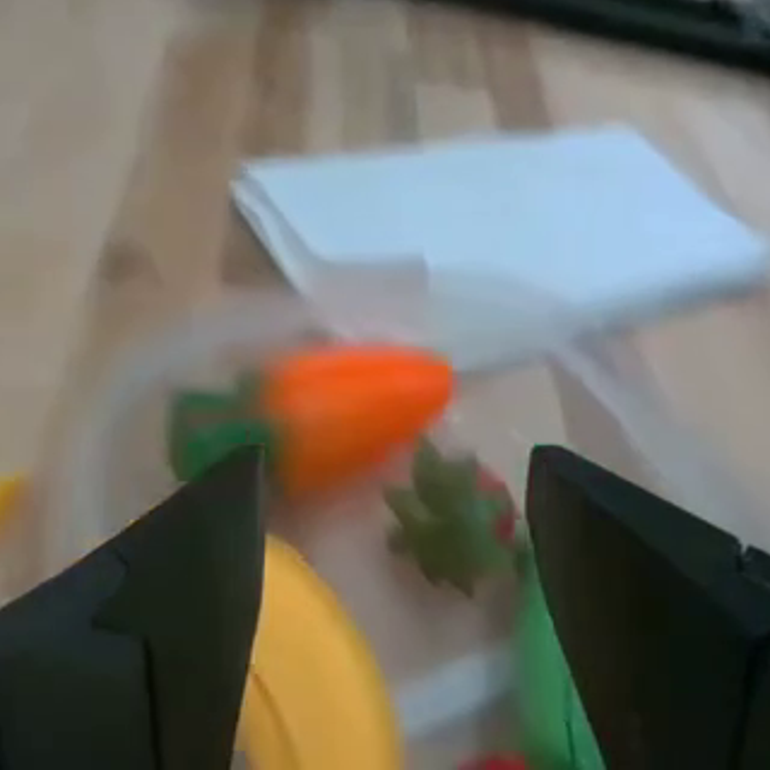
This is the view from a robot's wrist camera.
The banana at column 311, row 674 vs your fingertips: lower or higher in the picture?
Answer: lower
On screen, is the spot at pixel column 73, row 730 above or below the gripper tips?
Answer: below
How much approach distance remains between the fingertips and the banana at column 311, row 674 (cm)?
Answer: 3.4 centimeters
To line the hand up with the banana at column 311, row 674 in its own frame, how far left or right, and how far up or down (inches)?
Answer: 0.5 inches to the left and 2.6 inches down
